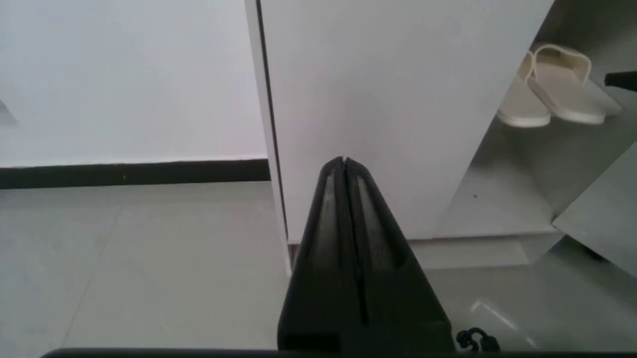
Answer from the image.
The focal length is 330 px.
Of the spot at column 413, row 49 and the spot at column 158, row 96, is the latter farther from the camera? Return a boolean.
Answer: True
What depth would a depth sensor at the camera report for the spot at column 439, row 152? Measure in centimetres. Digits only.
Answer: 35.6
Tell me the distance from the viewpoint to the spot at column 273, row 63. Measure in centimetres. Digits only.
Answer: 27.0
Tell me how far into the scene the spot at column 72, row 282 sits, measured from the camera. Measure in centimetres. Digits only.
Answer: 58.4
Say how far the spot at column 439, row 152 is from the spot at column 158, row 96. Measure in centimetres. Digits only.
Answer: 46.9
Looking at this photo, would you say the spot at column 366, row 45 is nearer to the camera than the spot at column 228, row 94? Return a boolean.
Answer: True
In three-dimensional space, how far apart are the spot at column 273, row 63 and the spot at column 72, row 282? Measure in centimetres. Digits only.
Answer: 58.4
